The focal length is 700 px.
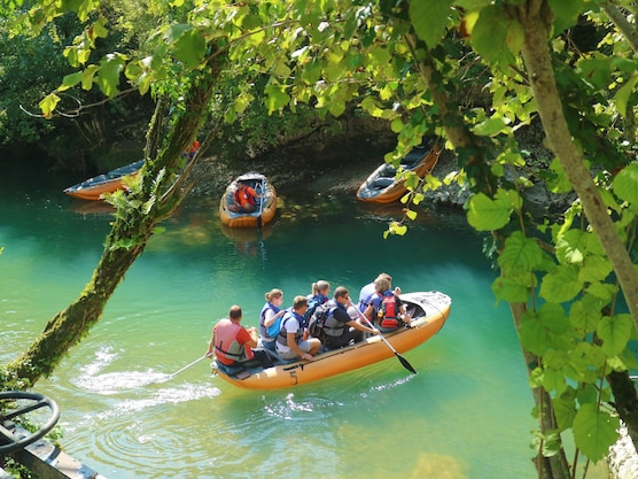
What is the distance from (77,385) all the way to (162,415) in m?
1.26

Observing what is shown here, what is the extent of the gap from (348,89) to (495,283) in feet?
4.08

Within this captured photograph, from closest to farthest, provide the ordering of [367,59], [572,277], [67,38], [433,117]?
[572,277] → [433,117] → [367,59] → [67,38]

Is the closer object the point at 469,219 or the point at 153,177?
the point at 469,219

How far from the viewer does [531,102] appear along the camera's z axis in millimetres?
2405

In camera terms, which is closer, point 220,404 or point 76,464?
point 76,464

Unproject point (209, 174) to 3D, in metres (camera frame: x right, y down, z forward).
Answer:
(-3.16, -1.88, 20.13)

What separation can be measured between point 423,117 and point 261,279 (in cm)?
1029

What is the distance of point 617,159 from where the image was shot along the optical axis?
177 centimetres

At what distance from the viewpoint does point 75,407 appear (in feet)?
25.9

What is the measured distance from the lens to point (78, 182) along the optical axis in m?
21.0

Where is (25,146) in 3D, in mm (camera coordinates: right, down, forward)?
(-10093, -3199, 24063)

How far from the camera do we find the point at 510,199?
5.37ft

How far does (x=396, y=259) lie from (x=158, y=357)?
5.44 metres

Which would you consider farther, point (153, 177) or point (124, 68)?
point (153, 177)

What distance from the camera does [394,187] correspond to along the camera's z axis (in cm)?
1620

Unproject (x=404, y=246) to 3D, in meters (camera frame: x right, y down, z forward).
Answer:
(1.69, 0.14, 13.83)

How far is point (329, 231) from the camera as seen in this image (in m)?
15.0

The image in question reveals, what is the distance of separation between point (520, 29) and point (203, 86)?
156 inches

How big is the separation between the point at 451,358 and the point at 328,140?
1182cm

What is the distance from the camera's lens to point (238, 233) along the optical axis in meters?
15.0

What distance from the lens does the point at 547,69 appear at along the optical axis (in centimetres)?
126

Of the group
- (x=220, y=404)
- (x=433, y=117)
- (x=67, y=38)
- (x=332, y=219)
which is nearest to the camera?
(x=433, y=117)
